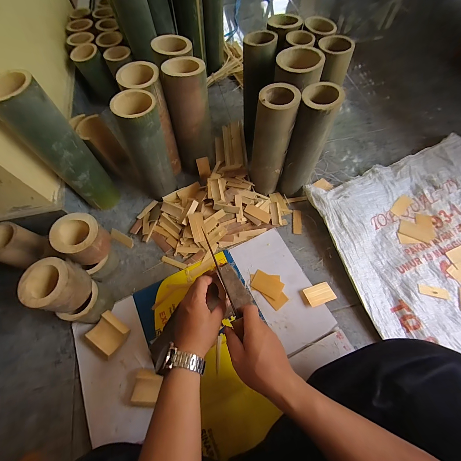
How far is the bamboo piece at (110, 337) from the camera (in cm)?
49.1
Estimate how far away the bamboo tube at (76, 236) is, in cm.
49.1
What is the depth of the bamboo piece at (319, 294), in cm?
53.0
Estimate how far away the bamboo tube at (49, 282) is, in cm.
44.6
